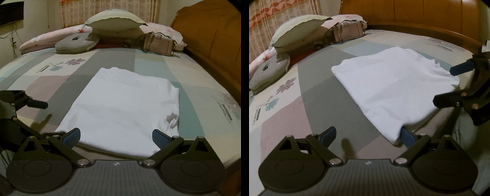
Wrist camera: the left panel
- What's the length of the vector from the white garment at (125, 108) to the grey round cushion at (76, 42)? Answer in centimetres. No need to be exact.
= 65
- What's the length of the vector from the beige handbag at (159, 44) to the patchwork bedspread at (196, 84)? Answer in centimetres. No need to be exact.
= 43
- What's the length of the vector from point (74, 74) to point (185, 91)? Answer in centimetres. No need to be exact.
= 41
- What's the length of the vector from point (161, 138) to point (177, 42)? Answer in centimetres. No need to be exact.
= 93
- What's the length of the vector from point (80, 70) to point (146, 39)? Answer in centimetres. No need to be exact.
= 53
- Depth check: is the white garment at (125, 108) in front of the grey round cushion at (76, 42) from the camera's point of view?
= Yep.
